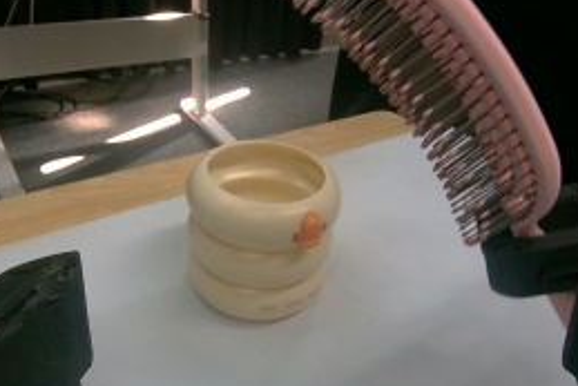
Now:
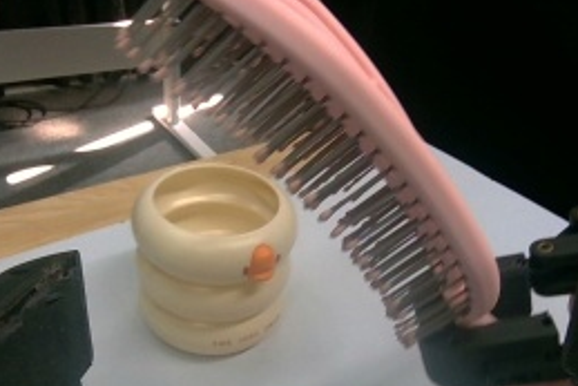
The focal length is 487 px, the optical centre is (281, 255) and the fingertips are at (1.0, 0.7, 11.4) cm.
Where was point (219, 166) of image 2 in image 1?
[266, 142]
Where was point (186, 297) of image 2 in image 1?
[236, 263]
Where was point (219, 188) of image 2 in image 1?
[266, 164]
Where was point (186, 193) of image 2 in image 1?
[236, 167]
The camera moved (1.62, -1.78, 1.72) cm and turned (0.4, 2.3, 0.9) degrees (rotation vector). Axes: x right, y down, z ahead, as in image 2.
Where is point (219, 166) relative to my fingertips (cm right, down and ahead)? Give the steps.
Match in image 1: (266, 142)
Lens distortion: small
With the camera's turn undone = (266, 142) rotated by (-0.4, -2.3, -0.9) degrees = (245, 146)
Shift in x = 245 - 219 = 26 px
Pixels from centre = 245 - 281 = -36 px
Depth = (focal length · move right - pixels from centre · move ahead) / shift = (487 · 1.62 - (-36) · 1.72) / 26 = (788.94 - (-61.92)) / 26 = 850.86 / 26 = 32.7 cm
Right of the camera = (x - centre x) · depth / focal length = (219 - 281) · 32.7 / 487 = -4.2 cm
Down from the camera = (y - centre y) · depth / focal length = (166 - 255) · 32.7 / 487 = -6.0 cm
From the fingertips = (right, down, depth) - fingertips = (-4.2, -6.0, 32.7) - (1.0, 0.7, 11.4) = (-5.2, -6.7, 21.3) cm
Between the fingers? no
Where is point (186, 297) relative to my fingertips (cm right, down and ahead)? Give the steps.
Match in image 1: (236, 263)
Lens distortion: small
With the camera's turn undone = (236, 263) rotated by (-0.4, -2.3, -0.9) degrees = (216, 267)
Shift in x = 216 - 186 = 30 px
Pixels from centre = 216 - 281 = -65 px
Depth = (focal length · move right - pixels from centre · move ahead) / shift = (487 · 1.62 - (-65) · 1.72) / 30 = (788.94 - (-111.8)) / 30 = 900.74 / 30 = 30.0 cm
Right of the camera = (x - centre x) · depth / focal length = (186 - 281) · 30.0 / 487 = -5.9 cm
Down from the camera = (y - centre y) · depth / focal length = (297 - 255) · 30.0 / 487 = 2.6 cm
From the fingertips = (right, down, depth) - fingertips = (-5.9, 2.6, 30.0) - (1.0, 0.7, 11.4) = (-6.9, 1.9, 18.6) cm
Between the fingers? no
